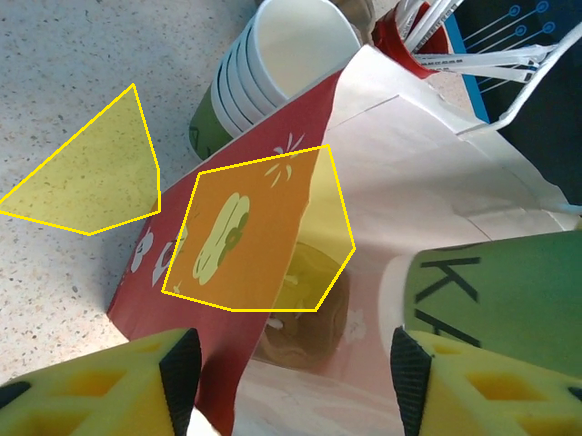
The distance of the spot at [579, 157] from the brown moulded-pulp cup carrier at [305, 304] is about 0.601 metres.
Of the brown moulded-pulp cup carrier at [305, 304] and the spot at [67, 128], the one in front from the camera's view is the spot at [67, 128].
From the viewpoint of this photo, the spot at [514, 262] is 0.149 metres away.
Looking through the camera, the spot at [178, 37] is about 0.360 metres away.
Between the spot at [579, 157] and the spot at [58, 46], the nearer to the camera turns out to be the spot at [58, 46].
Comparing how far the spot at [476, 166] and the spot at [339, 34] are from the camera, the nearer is the spot at [476, 166].
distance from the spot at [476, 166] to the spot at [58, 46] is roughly 0.337 metres
